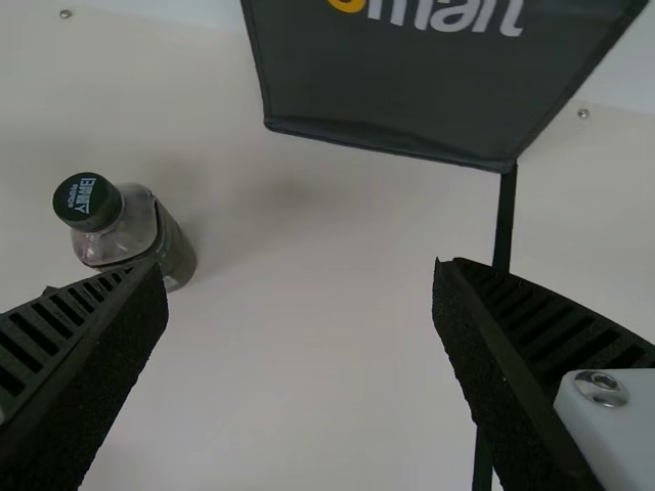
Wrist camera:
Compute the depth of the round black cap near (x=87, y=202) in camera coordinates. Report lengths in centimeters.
~27.0cm
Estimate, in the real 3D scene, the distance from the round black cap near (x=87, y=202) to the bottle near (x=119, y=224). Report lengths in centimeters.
~2.8cm
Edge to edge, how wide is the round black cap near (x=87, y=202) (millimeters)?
~41mm
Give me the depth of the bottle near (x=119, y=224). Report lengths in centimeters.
~29.2cm
